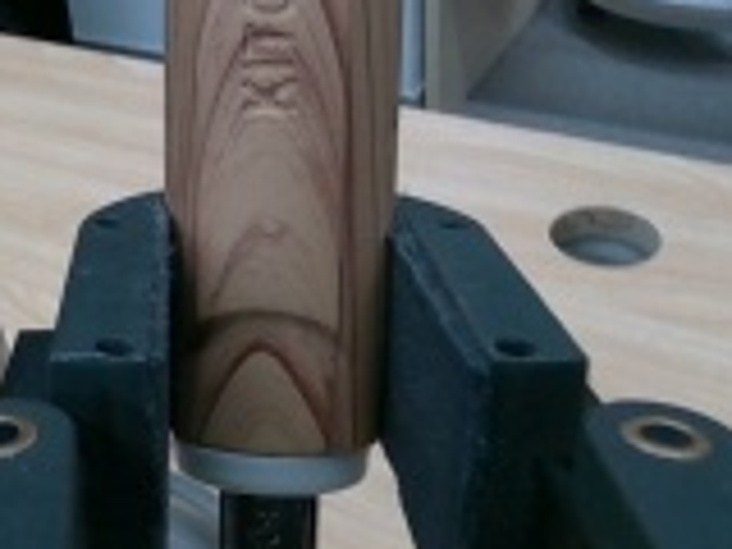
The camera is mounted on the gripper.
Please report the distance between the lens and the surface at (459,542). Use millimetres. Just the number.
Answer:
82
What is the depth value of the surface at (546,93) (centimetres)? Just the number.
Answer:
183.0
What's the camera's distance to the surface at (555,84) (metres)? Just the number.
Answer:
1.857
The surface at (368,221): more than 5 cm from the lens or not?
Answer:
yes
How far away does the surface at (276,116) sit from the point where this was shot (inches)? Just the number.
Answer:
3.6
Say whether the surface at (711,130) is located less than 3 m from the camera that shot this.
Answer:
yes
